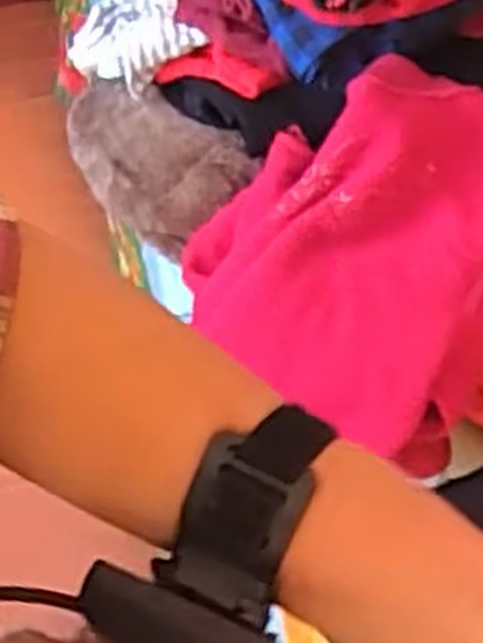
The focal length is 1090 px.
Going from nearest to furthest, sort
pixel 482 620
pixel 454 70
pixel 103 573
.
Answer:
pixel 482 620 → pixel 103 573 → pixel 454 70

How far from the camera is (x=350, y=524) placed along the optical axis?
351mm

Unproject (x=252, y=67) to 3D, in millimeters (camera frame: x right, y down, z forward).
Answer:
(11, -233, 984)

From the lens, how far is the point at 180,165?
39.29 inches

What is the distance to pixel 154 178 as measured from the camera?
1.010m

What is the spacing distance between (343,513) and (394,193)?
1.828 ft

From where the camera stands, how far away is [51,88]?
1672 mm

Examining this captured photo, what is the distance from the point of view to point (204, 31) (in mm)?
996

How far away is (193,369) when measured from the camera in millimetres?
382

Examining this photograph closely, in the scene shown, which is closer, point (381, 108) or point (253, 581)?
point (253, 581)

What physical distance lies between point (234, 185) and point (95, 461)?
0.624 meters

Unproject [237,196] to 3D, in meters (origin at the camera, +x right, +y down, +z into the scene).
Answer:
(-0.003, -0.109, 0.950)

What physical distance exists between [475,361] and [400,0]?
0.296 meters

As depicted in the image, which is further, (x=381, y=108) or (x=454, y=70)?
(x=454, y=70)

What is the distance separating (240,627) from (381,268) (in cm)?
53.4

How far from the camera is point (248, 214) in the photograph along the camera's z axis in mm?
917

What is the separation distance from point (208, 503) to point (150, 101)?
2.433 feet

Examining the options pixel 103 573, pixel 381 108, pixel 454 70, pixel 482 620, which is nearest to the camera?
pixel 482 620

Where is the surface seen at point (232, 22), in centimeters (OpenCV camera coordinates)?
(-0.7, -27.3, 97.1)

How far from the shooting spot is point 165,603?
0.365 m

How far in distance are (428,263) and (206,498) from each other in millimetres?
536

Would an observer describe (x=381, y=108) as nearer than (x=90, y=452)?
No

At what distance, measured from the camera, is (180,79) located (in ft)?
3.366
